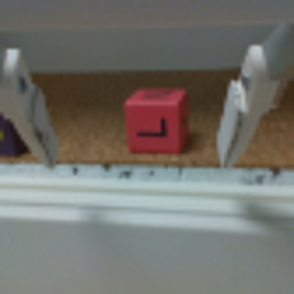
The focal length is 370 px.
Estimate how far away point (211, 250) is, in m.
0.182
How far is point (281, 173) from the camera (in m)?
0.220
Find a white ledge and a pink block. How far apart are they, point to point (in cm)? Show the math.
White ledge: pixel (141, 197), depth ≈ 21.6 cm
Pink block: pixel (155, 124), depth ≈ 23.6 cm
Difference in the image plane ≈ 4.5 cm
Depth difference = 23.6 - 21.6 = 2.0 cm
Straight-line distance = √(difference in the image plane² + depth difference²) = √(4.5² + 2.0²) = 4.9 cm
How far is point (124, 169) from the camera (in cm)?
23.8
